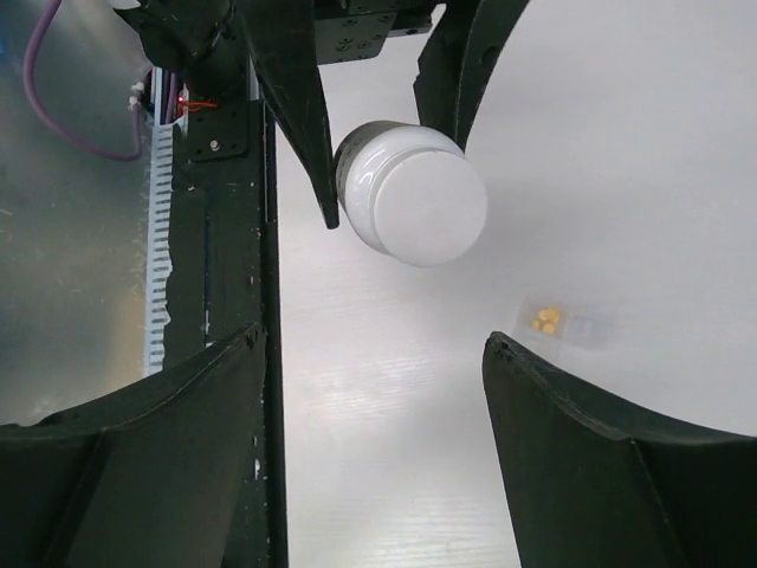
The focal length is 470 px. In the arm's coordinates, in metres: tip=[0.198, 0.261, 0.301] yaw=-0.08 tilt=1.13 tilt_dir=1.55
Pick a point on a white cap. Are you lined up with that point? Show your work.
White cap: pixel (426, 207)
Going straight down, the gripper lands at: (416, 381)
Error right in the picture ≈ 0.018 m
Error up in the picture ≈ 0.041 m
Picture right, in the arm's axes = (cos(yaw), sin(yaw)) = (cos(-0.08), sin(-0.08)) = (0.997, -0.080)
Picture up, in the arm's axes = (-sin(yaw), cos(yaw)) = (0.080, 0.997)
Move = error right × picture right + error up × picture up = 0.018 × (0.997, -0.080) + 0.041 × (0.080, 0.997) = (0.021, 0.039) m
Target = tip + move = (0.198, 0.261) + (0.021, 0.039) = (0.219, 0.300) m
Distance to move = √(0.021² + 0.039²) = 0.044 m
Lined up (within 0.02 m)? 0.044 ≥ 0.02, so no
